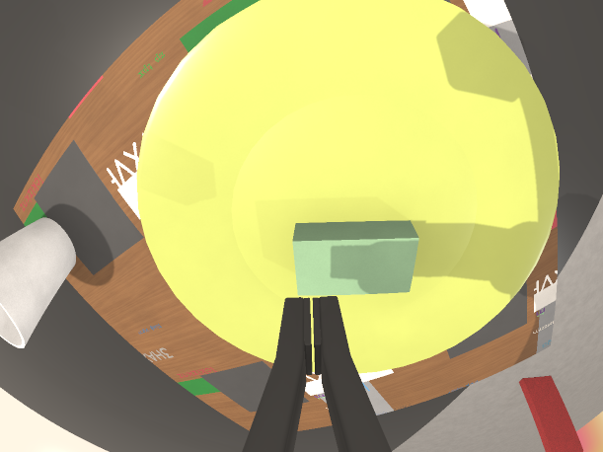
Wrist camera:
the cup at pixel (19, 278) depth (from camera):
0.135 m.
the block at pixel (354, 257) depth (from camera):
0.157 m.
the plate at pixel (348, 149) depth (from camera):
0.148 m.
